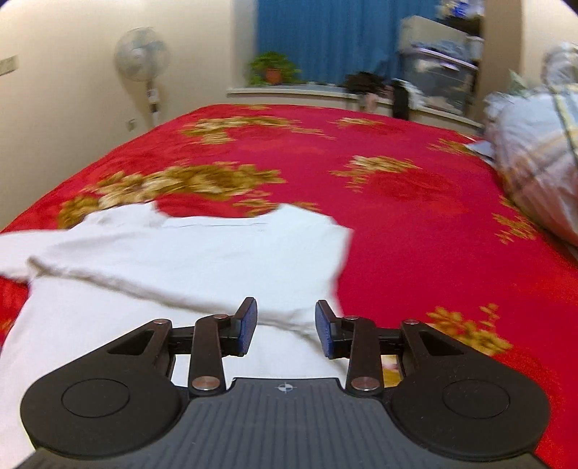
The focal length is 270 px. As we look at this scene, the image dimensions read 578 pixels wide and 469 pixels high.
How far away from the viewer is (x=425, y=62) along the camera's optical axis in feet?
4.77

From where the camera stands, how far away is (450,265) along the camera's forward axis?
1.213ft

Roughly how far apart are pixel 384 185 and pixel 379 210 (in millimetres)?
129

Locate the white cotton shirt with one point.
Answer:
[188, 259]

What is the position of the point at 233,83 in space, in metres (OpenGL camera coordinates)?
(-0.405, 1.210, -1.792)

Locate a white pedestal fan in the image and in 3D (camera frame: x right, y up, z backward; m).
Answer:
(142,57), at (-1.004, 1.285, -1.367)

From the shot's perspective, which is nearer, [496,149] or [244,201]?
[244,201]

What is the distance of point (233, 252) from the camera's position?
0.35 meters

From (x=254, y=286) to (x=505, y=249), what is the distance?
0.50m

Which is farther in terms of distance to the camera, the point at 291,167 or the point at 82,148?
the point at 82,148

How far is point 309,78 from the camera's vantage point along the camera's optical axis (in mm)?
2182

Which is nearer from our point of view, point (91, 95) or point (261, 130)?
point (261, 130)

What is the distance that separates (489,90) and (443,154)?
1.25 metres

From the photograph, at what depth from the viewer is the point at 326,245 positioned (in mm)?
358

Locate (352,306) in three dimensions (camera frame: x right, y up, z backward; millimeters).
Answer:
(77, -76, -304)

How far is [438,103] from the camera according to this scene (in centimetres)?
162.1

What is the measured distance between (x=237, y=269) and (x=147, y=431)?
0.28 meters

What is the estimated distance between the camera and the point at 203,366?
0.211 ft

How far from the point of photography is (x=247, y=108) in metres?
1.30
